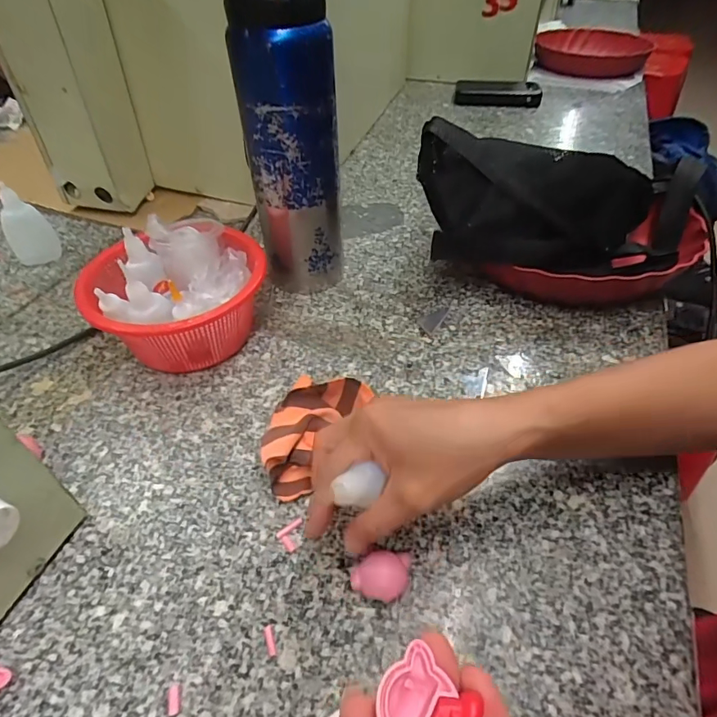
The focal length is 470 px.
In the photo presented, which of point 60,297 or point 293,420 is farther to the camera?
point 60,297

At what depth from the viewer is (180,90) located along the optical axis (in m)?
0.514

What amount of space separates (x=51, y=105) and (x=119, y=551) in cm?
46.7

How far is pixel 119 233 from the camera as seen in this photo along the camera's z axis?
57.0 cm

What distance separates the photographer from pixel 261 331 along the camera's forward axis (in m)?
0.442

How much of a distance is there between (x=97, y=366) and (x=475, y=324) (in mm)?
347

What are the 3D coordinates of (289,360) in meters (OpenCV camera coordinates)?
(-0.062, 0.002, 0.416)

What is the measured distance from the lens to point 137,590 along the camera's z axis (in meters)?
0.281

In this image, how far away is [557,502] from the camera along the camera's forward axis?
31.6 centimetres

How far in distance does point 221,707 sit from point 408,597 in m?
0.113

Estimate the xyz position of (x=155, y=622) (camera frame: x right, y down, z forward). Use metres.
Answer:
(-0.117, 0.152, 0.269)

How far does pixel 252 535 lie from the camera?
303 millimetres

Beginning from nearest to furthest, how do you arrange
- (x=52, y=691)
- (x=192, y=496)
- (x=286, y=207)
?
(x=52, y=691) → (x=192, y=496) → (x=286, y=207)

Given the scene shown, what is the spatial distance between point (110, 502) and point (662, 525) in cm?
37.0

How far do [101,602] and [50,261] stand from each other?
408 mm

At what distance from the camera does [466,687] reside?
0.559ft

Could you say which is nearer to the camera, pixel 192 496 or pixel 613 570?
pixel 613 570

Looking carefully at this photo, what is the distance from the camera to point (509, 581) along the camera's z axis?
0.281 m

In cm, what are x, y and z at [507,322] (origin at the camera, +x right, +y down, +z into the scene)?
(14.3, -3.5, 44.7)

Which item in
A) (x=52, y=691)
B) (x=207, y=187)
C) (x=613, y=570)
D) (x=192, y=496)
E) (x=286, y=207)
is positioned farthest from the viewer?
(x=207, y=187)

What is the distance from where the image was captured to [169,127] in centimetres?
55.5

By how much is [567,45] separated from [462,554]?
3.982 feet
